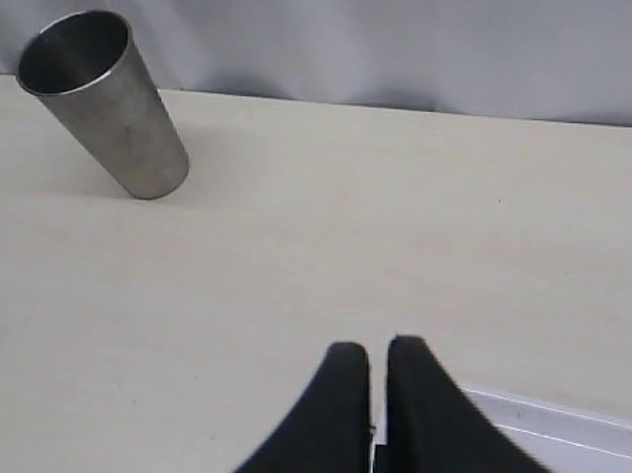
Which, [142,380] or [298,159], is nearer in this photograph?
[142,380]

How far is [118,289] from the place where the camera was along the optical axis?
1.893ft

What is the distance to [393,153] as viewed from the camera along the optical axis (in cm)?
59.2

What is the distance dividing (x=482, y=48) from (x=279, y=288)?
24.5 cm

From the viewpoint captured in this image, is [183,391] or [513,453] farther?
[183,391]

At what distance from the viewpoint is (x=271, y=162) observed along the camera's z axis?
24.32 inches

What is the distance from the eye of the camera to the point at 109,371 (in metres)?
0.537

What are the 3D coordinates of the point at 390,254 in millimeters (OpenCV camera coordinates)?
(58, 14, 537)

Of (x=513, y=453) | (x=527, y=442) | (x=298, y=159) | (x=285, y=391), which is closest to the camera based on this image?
(x=513, y=453)

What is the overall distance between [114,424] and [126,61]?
262 mm

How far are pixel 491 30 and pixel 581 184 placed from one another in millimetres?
138

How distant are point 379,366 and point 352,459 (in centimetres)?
41.8

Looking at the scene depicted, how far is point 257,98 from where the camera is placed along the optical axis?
66.6 centimetres

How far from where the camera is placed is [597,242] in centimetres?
50.3

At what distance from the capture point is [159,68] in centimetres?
68.9

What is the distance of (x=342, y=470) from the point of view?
0.075 metres

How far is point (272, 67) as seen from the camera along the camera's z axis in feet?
2.082

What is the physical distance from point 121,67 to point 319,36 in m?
0.167

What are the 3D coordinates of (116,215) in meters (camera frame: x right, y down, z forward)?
(-0.174, -0.018, 0.622)

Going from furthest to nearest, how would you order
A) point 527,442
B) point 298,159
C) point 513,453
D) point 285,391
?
point 298,159
point 285,391
point 527,442
point 513,453

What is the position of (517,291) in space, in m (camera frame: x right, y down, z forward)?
(0.145, 0.039, 0.496)

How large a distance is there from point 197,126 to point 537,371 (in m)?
0.381

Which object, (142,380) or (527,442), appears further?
(142,380)
